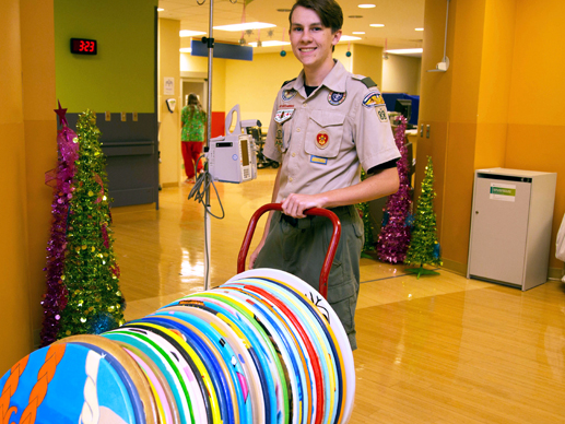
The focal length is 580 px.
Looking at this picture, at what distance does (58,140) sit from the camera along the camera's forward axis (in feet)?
10.2

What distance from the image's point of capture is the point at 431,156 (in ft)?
17.7

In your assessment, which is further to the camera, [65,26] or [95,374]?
[65,26]

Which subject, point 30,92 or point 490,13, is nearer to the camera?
point 30,92

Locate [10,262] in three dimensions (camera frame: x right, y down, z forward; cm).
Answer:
(-126, 24, 265)

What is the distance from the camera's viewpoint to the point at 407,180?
5448 millimetres

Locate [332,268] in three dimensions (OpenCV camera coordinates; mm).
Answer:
(165, 186, 1908)

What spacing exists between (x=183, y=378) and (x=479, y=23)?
4.59m

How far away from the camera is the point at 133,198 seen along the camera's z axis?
754 cm

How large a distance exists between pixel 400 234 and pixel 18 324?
11.9ft

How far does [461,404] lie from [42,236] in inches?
95.0

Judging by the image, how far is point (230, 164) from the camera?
2.95 metres

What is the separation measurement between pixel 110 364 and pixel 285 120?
1.22 m

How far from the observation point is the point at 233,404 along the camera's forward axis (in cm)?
122

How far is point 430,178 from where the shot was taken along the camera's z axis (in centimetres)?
517

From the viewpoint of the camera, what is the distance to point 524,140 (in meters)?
5.15

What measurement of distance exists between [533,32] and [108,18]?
4.87m

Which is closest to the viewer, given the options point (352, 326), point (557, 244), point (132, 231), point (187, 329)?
point (187, 329)

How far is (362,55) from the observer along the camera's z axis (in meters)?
13.2

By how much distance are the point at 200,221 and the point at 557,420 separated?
520 cm

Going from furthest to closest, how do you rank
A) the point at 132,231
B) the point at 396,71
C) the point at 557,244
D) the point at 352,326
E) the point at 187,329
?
the point at 396,71 → the point at 132,231 → the point at 557,244 → the point at 352,326 → the point at 187,329

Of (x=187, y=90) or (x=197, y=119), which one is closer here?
(x=197, y=119)

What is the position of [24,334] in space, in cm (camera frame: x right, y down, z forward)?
(-129, 62, 286)
